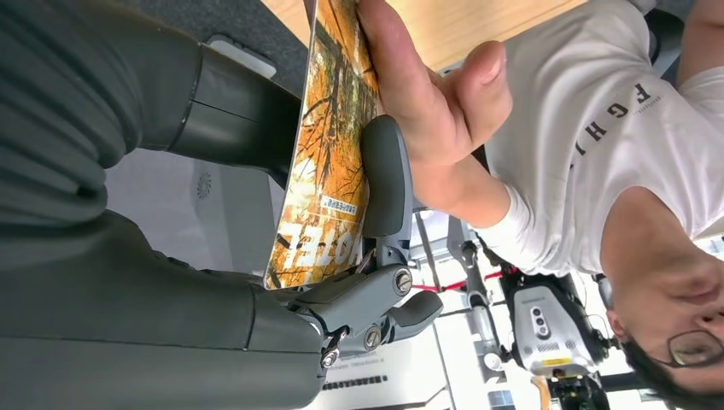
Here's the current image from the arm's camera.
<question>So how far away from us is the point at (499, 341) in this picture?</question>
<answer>Maybe 1.404 meters.</answer>
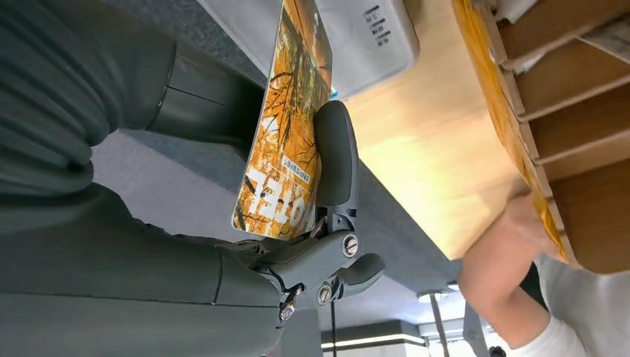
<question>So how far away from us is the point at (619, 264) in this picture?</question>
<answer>Maybe 0.168 meters.</answer>
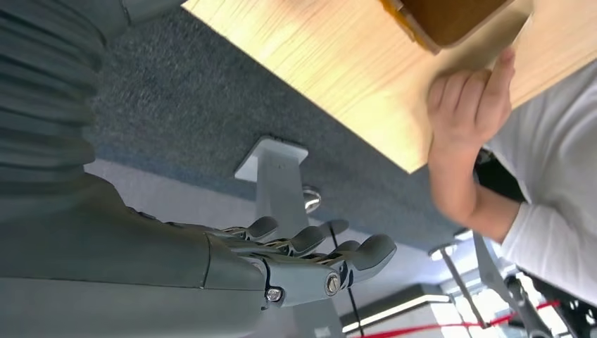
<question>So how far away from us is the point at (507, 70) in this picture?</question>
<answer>Maybe 0.300 meters.</answer>
